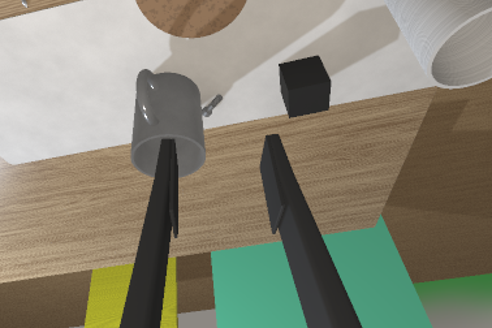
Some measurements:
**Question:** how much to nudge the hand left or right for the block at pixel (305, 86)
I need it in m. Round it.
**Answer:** right 0.10m

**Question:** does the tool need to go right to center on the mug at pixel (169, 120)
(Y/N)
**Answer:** N

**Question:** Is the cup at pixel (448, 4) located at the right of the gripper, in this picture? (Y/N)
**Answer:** Y

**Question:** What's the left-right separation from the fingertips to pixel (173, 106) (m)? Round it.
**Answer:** left 0.03m

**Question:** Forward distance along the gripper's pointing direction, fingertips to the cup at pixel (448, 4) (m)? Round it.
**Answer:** roughly 0.12m

